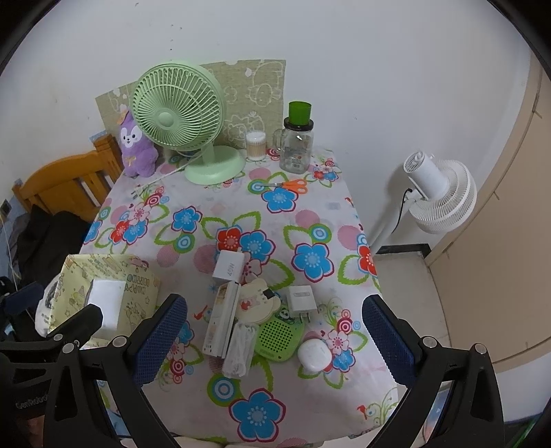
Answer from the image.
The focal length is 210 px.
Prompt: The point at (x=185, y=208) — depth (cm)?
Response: 47.0

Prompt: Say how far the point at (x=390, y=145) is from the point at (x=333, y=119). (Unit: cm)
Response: 24.2

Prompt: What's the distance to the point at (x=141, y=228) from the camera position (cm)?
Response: 43.3

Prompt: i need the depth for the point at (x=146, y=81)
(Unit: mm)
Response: 263

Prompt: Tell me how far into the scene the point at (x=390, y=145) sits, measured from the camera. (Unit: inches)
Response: 24.4

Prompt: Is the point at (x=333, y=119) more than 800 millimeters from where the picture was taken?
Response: No.

